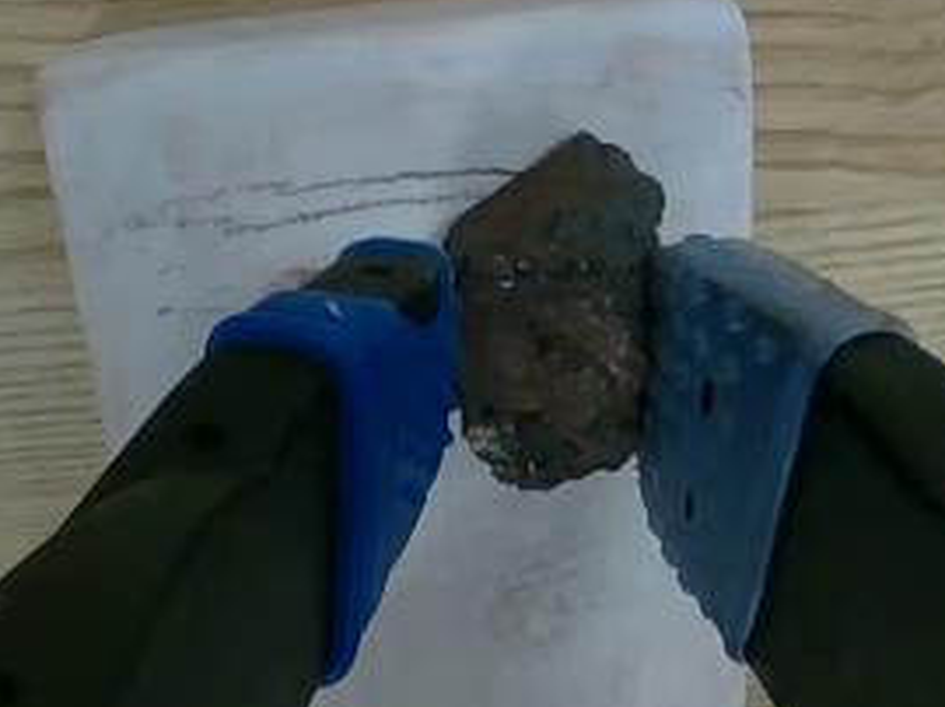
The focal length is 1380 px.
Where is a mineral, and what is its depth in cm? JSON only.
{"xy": [558, 320], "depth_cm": 13.8}
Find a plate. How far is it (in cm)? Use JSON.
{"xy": [316, 134], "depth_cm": 12.2}
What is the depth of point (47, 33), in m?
0.129
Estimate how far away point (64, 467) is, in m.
0.151
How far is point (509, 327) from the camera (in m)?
0.140
